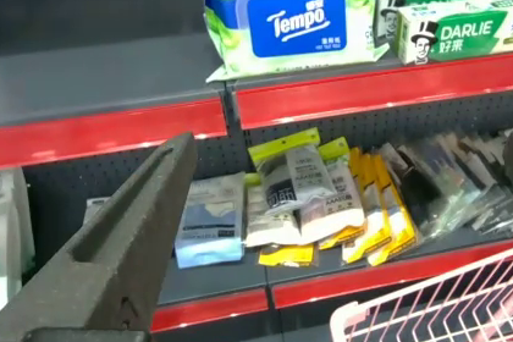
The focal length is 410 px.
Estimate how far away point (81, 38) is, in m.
0.516
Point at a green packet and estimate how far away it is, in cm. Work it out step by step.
Pixel: (458, 29)
Opposite edges: (494, 1), (500, 52)
Apparent size = sqrt((500 - 494)**2 + (52 - 1)**2) = 51 px
Real size ~ 5.5 cm
Depth = focal length * real size / apparent size = 410 * 5.5 / 51 = 44.2 cm
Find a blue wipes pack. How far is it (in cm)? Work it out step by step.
Pixel: (290, 14)
Opposite edges: (205, 20), (374, 14)
Apparent size = sqrt((374 - 205)**2 + (20 - 14)**2) = 169 px
Real size ~ 16.8 cm
Depth = focal length * real size / apparent size = 410 * 16.8 / 169 = 40.8 cm
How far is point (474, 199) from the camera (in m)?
0.782
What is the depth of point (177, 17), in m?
0.552
